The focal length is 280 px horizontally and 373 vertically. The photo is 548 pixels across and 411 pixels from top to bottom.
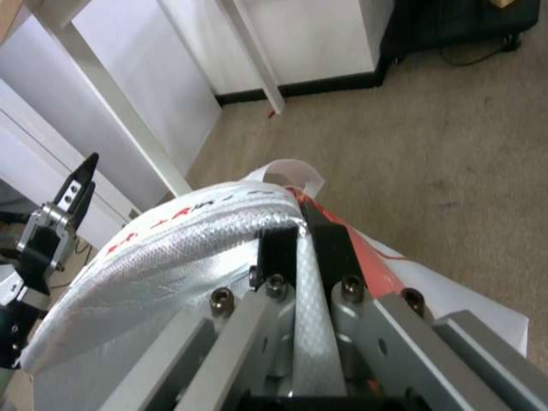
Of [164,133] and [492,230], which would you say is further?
[164,133]

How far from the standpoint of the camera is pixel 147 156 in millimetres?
836

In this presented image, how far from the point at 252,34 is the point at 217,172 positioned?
1.558 feet

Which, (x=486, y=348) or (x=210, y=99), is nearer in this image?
(x=486, y=348)

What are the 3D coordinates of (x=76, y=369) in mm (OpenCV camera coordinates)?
(-123, 75, 170)

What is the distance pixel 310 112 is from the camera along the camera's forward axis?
1.15 meters

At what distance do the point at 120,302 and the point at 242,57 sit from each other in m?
1.25

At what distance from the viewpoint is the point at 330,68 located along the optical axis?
1071mm

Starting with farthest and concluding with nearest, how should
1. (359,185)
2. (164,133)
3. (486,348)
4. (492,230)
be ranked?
(164,133) > (359,185) > (492,230) > (486,348)

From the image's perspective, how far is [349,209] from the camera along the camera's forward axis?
83.6cm

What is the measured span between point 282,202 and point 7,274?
33.2 cm

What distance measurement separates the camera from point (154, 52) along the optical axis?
49.24 inches

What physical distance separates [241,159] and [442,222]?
0.82m

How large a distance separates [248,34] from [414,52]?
62.0cm

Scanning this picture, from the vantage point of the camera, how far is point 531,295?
52.9 centimetres

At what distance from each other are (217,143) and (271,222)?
1355 mm

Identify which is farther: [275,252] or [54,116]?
[54,116]

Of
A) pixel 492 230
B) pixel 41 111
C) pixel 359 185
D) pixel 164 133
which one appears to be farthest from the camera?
pixel 164 133

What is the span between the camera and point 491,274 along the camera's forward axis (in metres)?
0.58

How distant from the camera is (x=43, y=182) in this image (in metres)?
1.02

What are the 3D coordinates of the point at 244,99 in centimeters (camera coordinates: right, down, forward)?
(-16.5, -42.5, 146.3)

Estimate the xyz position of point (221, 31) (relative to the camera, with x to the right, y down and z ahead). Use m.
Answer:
(-0.237, -0.581, 1.218)

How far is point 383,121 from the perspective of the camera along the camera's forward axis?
36.49 inches
